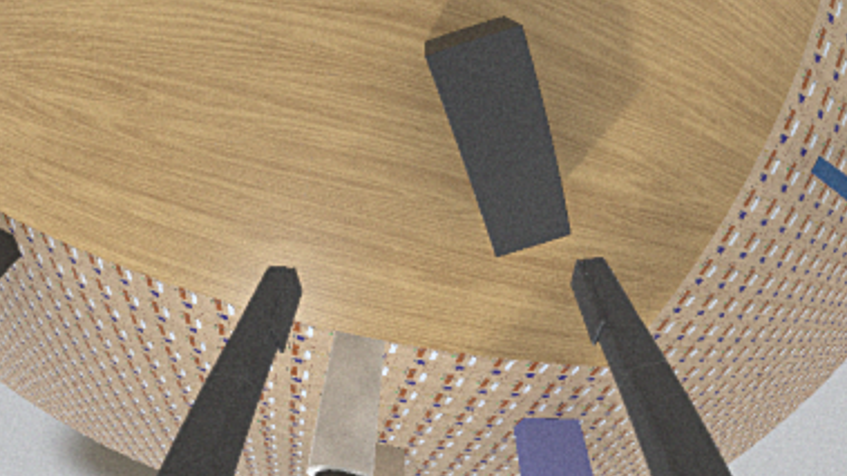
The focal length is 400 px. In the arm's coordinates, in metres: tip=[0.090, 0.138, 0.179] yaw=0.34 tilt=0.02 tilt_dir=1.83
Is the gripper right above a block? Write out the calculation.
Block: pixel (501, 132)
Spot straight below the gripper: (431, 133)
Error right in the picture: about 0.031 m
Error up in the picture: about 0.017 m
Picture right, in the arm's axes = (cos(yaw), sin(yaw)) = (cos(0.34), sin(0.34)) = (0.943, 0.333)
Picture up, in the arm's axes = (-sin(yaw), cos(yaw)) = (-0.333, 0.943)
Move = error right * picture right + error up * picture up = 0.031 * (0.943, 0.333) + 0.017 * (-0.333, 0.943) = (0.024, 0.026) m
New position = tip + move = (0.090, 0.138) + (0.024, 0.026) = (0.114, 0.164) m
Distance to move = sqrt(0.024^2 + 0.026^2) = 0.035 m
Lined up (within 0.02 m)? 0.035 >= 0.02, so no
